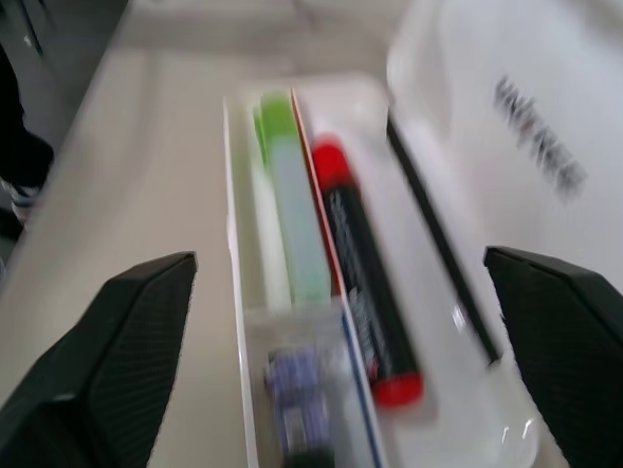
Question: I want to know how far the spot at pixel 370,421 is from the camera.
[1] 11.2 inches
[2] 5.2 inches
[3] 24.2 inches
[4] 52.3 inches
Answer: 2

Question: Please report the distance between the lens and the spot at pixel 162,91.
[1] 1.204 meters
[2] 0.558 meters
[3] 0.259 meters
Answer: 3

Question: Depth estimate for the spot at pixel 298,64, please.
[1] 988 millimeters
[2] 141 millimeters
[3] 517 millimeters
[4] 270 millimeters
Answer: 4

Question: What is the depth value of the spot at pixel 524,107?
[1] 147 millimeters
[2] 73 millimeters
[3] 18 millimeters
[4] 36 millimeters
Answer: 1

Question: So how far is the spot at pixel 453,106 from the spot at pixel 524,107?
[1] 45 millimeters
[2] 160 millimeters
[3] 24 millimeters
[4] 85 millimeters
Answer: 1

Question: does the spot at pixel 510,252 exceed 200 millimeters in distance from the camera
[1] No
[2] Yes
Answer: 1

